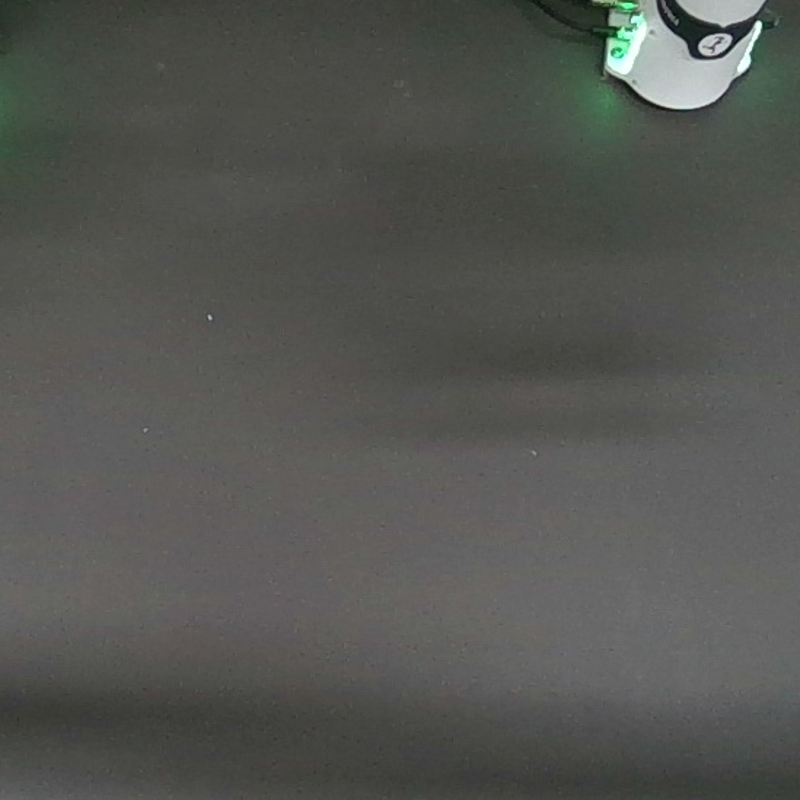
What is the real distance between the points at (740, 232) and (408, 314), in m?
0.422
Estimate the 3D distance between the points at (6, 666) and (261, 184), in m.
0.650
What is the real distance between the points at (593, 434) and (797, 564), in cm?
24.8
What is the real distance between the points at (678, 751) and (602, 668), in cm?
10.4
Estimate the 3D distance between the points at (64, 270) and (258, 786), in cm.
64.2
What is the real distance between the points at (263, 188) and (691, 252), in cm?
53.0
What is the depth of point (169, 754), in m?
0.983
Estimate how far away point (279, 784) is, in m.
0.966
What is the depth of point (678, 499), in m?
1.049
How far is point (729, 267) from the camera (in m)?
1.145
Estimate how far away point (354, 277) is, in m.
1.164
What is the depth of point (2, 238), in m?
1.203
